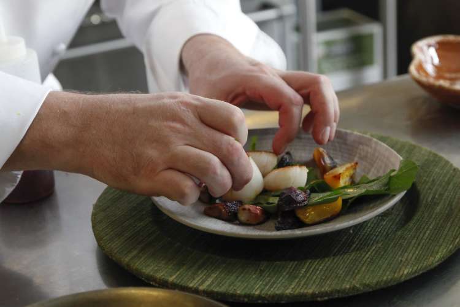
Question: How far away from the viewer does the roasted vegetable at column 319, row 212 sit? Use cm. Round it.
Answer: 85 centimeters.

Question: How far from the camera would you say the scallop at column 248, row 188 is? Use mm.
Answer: 892 millimeters.

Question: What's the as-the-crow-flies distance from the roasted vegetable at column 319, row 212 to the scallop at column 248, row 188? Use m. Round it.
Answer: 0.08 meters.

